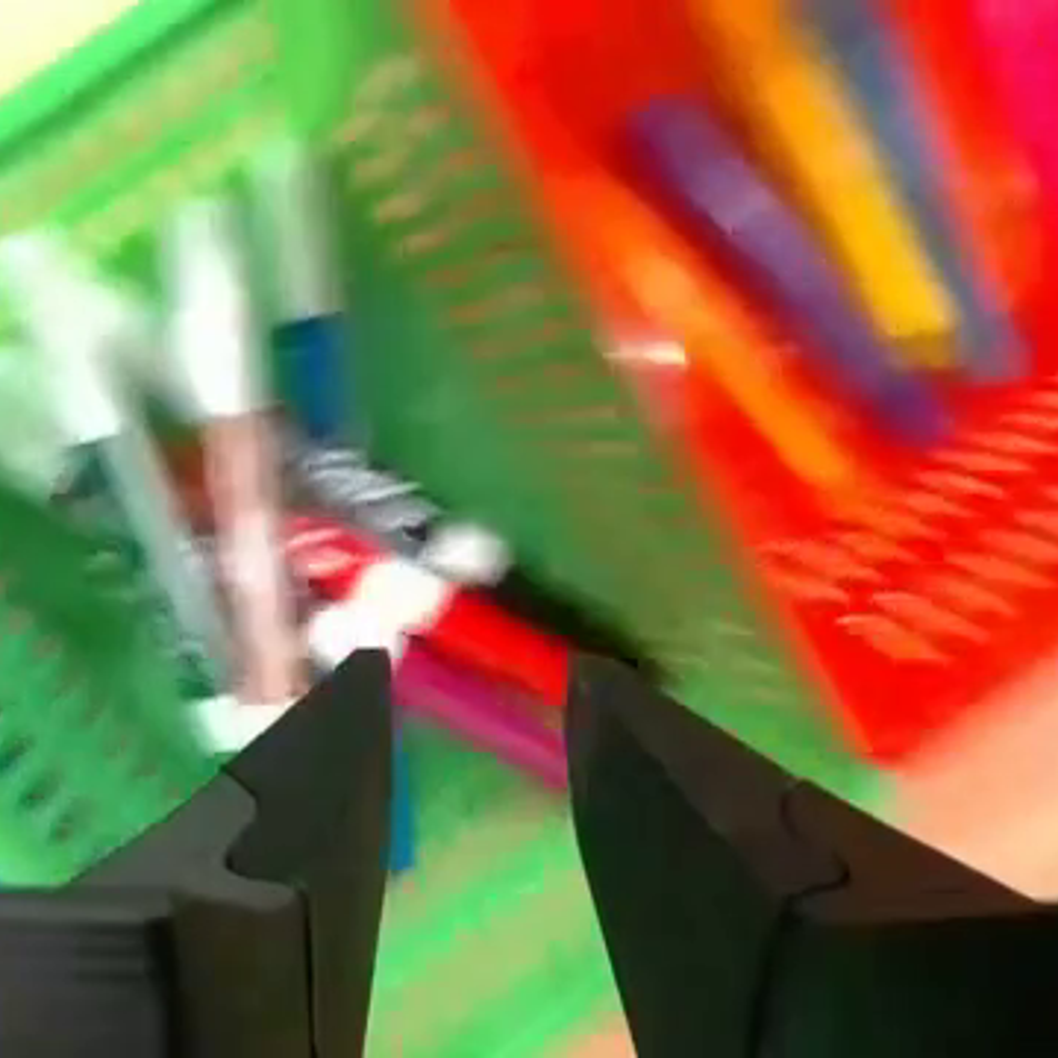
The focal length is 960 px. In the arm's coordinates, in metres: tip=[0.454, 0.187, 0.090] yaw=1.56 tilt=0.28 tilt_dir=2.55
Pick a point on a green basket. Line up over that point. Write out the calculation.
Green basket: at (210, 442)
Where the gripper would land: (427, 620)
Gap right in the image ≈ -0.034 m
Gap up in the image ≈ 0.030 m
Image right, in the arm's axes = (cos(yaw), sin(yaw)) = (cos(1.56), sin(1.56)) = (0.011, 1.000)
Image up, in the arm's axes = (-sin(yaw), cos(yaw)) = (-1.000, 0.011)
Move = gap right × image right + gap up × image up = -0.034 × (0.011, 1.000) + 0.030 × (-1.000, 0.011) = (-0.030, -0.034) m
Target = tip + move = (0.454, 0.187) + (-0.030, -0.034) = (0.424, 0.153) m
Distance to move = √((-0.030)² + (-0.034)²) = 0.045 m
Lined up before moving (within 0.02 m)? 0.045 ≥ 0.02, so no
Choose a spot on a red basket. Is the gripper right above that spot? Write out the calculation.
Red basket: at (844, 239)
Where the gripper would land: (427, 620)
Gap right in the image ≈ 0.076 m
Gap up in the image ≈ 0.065 m
Image right, in the arm's axes = (cos(yaw), sin(yaw)) = (cos(1.56), sin(1.56)) = (0.011, 1.000)
Image up, in the arm's axes = (-sin(yaw), cos(yaw)) = (-1.000, 0.011)
Move = gap right × image right + gap up × image up = 0.076 × (0.011, 1.000) + 0.065 × (-1.000, 0.011) = (-0.064, 0.077) m
Target = tip + move = (0.454, 0.187) + (-0.064, 0.077) = (0.390, 0.264) m
Distance to move = √((-0.064)² + 0.077²) = 0.100 m
Lined up (within 0.02 m)? 0.100 ≥ 0.02, so no
